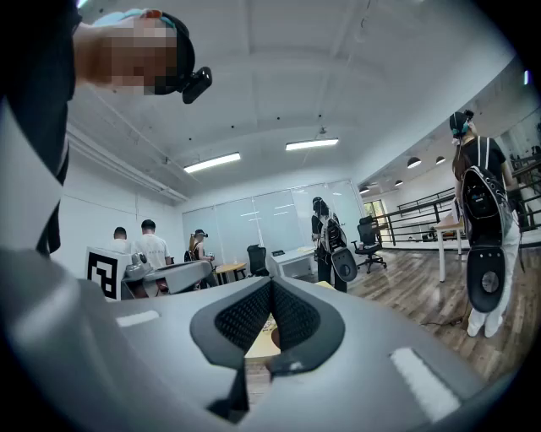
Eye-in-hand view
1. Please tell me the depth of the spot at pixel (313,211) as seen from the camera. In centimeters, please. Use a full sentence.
From the viewpoint of this photo, the spot at pixel (313,211) is 319.0 cm away.
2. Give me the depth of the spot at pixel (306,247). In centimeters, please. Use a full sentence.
Relative to the camera, the spot at pixel (306,247) sits at a depth of 277.6 cm.
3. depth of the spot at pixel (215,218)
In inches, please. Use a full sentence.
The distance between the lens and the spot at pixel (215,218) is 123.5 in.
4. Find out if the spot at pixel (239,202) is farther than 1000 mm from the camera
Yes.
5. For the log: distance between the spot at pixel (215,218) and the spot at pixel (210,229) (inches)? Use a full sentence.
The spot at pixel (215,218) and the spot at pixel (210,229) sit about 13.2 in from each other.
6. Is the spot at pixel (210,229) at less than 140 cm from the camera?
No.
